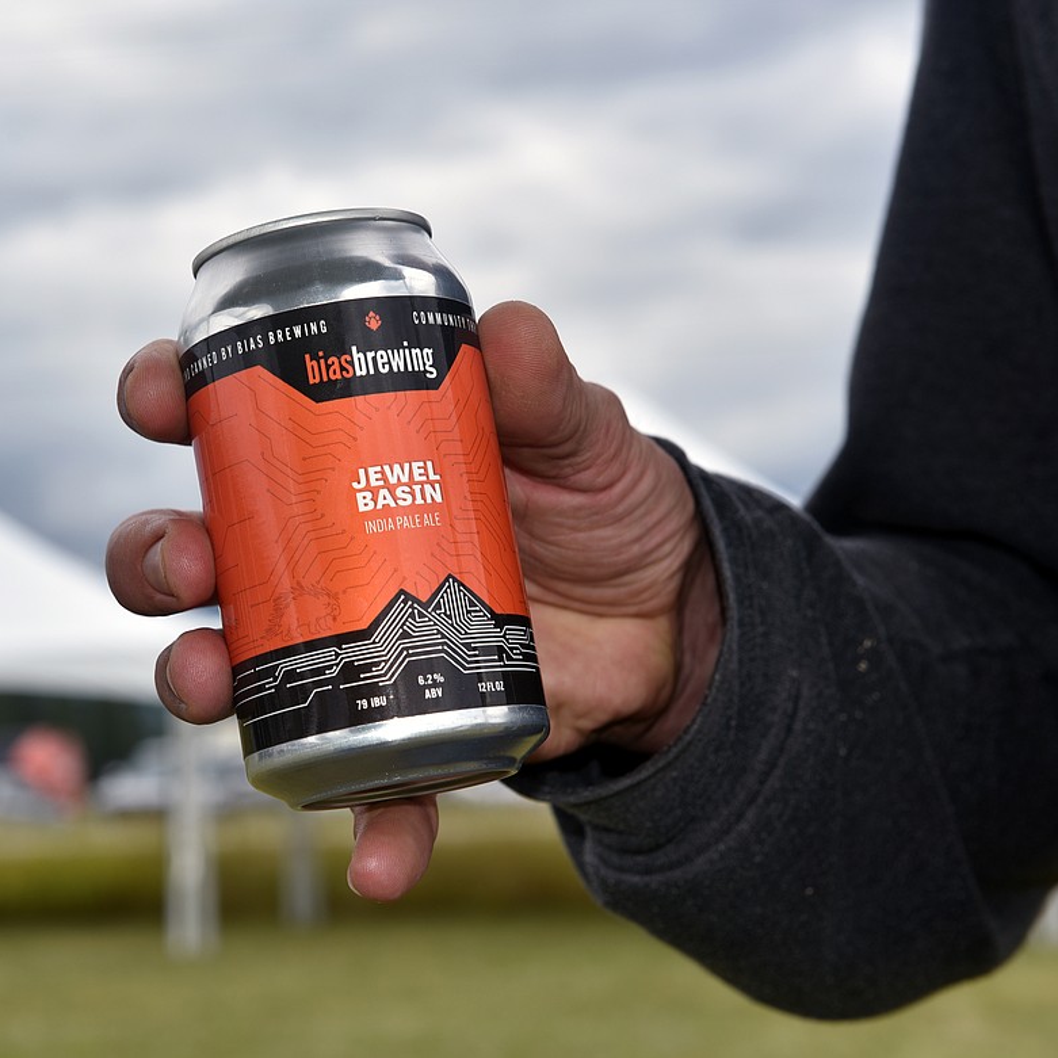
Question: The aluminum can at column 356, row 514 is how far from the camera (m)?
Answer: Depth: 0.507 meters.

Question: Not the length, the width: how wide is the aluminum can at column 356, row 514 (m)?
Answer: The aluminum can at column 356, row 514: about 0.063 meters.

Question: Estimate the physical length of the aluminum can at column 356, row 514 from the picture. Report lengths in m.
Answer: Approximately 0.125 meters.

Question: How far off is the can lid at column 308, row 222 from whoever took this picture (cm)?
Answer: Estimated at 53.4 centimeters.

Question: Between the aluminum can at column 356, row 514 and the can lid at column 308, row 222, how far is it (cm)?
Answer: Estimated: 7.1 centimeters.

